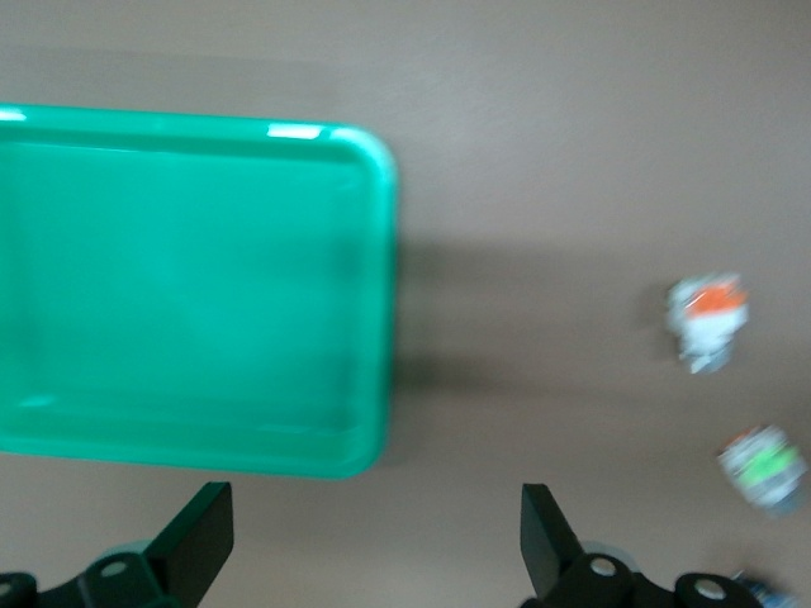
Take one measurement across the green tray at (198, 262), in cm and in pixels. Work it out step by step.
Real span ~ 26.5 cm
Opposite edges: (182, 466), (202, 117)
Span in the image = sqrt((202 - 182)**2 + (466 - 117)**2) = 350 px
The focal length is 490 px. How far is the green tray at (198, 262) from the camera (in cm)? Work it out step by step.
Depth = focal length * real span / span in the image = 490 * 26.5 / 350 = 37.1 cm
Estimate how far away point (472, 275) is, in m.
0.368
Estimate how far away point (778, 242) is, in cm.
35.4
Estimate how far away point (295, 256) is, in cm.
36.9
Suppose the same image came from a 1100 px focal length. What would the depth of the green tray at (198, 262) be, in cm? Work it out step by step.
Depth = focal length * real span / span in the image = 1100 * 26.5 / 350 = 83.3 cm
